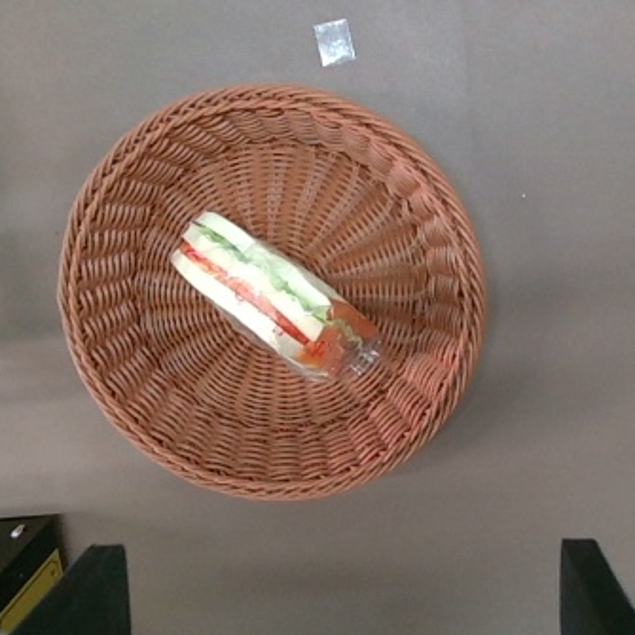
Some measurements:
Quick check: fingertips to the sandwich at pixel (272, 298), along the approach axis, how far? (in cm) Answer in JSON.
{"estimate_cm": 29.7}
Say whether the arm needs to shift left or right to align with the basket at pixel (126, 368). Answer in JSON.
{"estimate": "left"}
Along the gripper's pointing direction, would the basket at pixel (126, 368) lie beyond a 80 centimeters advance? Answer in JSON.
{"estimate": false}
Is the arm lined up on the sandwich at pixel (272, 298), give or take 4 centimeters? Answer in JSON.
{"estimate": false}
